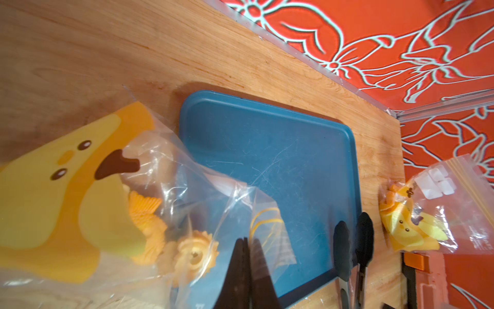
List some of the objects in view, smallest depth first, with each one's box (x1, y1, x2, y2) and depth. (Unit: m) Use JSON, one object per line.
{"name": "blue tray", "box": [179, 91, 361, 307], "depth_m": 0.310}
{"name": "black tongs", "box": [333, 212, 374, 309], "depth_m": 0.345}

